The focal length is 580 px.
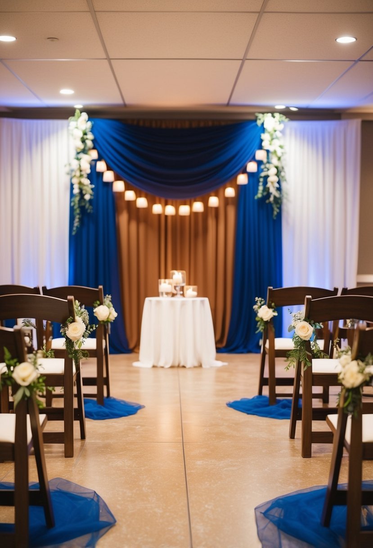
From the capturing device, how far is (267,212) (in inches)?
304

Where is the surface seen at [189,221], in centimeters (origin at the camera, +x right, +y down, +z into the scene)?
(4, -70, 782)

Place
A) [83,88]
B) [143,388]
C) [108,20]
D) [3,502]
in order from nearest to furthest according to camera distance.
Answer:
[3,502], [108,20], [143,388], [83,88]

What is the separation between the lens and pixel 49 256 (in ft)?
25.0

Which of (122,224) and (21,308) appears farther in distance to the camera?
(122,224)

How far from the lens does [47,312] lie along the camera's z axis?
3070mm

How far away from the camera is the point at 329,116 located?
7.88 m

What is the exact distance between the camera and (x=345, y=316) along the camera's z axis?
121 inches

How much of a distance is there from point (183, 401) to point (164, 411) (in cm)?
34

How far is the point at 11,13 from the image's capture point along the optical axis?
4438 mm

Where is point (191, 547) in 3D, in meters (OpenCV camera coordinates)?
(0.02, 1.11, 2.36)

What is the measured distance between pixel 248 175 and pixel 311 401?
478cm

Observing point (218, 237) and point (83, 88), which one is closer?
point (83, 88)

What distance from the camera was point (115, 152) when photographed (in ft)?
24.9

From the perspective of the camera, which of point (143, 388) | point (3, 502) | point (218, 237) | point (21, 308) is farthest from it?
point (218, 237)

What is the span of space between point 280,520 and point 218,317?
5.21 meters

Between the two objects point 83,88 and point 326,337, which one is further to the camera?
point 83,88

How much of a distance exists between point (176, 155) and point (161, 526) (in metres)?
5.80

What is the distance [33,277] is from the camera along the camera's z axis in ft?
25.0

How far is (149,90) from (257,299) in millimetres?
3074

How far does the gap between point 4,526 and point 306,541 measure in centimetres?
128

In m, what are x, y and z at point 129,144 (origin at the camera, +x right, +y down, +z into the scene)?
(-0.74, -1.69, 7.57)

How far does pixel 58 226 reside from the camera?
762 centimetres
